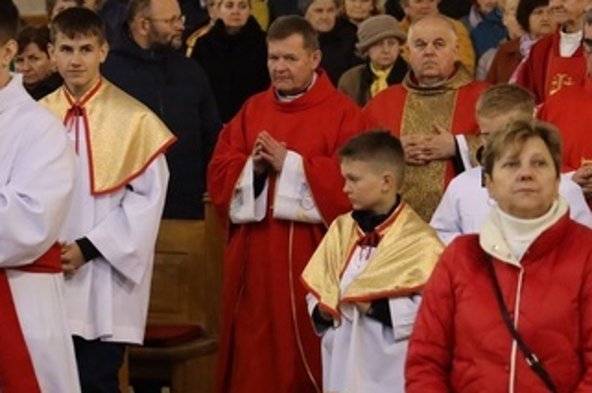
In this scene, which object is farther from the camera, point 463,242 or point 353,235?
point 353,235

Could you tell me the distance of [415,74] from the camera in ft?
24.6

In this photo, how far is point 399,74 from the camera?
353 inches

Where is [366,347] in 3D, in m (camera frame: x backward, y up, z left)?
(-6.55, -0.48, -0.22)

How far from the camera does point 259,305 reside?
761 centimetres

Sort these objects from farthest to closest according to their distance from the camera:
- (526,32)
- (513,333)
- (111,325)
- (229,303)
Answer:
1. (526,32)
2. (229,303)
3. (111,325)
4. (513,333)

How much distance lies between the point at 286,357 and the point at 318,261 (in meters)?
0.99

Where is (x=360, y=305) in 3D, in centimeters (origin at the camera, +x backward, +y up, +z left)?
(-648, -34, -20)

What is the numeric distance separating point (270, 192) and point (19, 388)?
239 centimetres

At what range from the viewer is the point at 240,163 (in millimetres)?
7490

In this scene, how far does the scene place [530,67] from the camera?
26.5 ft

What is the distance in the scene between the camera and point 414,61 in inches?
293

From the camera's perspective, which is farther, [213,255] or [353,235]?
[213,255]

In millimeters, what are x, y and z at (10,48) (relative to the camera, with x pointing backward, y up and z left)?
(-5352, 380, 737)

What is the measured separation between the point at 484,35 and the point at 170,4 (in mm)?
3570

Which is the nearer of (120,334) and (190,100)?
(120,334)

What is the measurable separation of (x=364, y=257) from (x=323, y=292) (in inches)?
8.1

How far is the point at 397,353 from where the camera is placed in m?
6.52

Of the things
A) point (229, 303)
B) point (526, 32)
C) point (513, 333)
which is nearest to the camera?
point (513, 333)

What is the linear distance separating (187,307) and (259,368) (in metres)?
0.96

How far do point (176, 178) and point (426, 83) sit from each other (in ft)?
6.09

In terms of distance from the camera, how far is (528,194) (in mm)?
4919

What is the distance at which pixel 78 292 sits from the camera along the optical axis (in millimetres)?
6231
